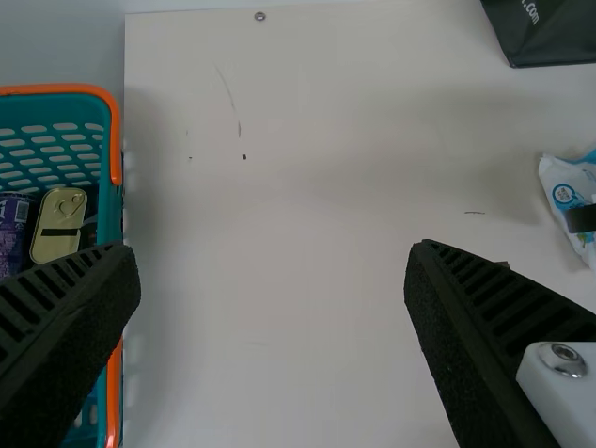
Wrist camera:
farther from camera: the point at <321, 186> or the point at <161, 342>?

the point at <321, 186>

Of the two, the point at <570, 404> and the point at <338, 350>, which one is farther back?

the point at <338, 350>

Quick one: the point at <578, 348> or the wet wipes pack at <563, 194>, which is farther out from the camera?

the wet wipes pack at <563, 194>

